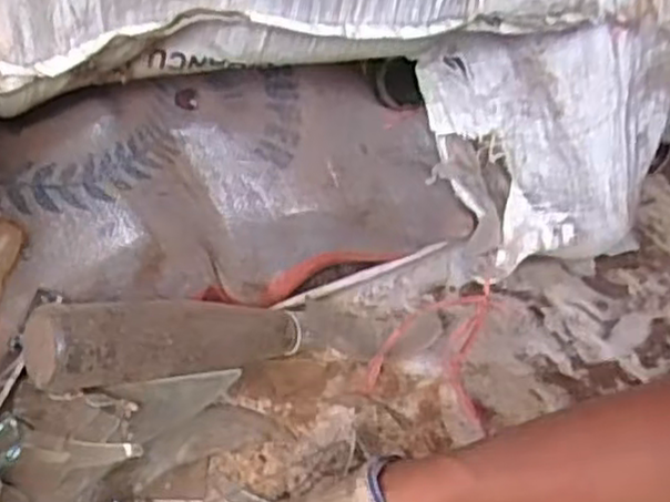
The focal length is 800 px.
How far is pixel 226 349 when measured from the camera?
62.8 centimetres

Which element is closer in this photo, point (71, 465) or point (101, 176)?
point (71, 465)

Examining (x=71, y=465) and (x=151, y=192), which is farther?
(x=151, y=192)

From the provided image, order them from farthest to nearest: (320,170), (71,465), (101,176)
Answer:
(320,170), (101,176), (71,465)

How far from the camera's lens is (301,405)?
2.227ft

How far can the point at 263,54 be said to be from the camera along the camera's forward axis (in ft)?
2.004

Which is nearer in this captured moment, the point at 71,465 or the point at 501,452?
the point at 501,452

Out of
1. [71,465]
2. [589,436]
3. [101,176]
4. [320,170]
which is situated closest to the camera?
[589,436]

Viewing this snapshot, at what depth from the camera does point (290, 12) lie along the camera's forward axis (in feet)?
1.885

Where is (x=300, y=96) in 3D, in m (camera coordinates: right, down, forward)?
(-0.031, -0.133, 0.695)

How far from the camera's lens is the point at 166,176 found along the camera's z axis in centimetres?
63.9

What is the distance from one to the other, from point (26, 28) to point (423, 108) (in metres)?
0.359

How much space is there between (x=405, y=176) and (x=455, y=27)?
0.477 feet

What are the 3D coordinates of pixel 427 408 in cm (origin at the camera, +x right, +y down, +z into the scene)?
(7.0, 12.5, 67.8)

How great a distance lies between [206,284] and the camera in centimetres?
66.7

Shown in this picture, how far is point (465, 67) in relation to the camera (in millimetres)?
698

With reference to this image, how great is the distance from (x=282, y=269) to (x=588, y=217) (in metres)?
0.265

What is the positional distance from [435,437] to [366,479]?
18.6 centimetres

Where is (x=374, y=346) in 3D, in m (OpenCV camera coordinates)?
(0.031, 0.082, 0.724)

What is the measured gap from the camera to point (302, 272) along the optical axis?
2.367 ft

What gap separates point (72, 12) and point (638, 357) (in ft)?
1.722

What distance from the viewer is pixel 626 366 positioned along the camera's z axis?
2.347 feet

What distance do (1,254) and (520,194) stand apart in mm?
423
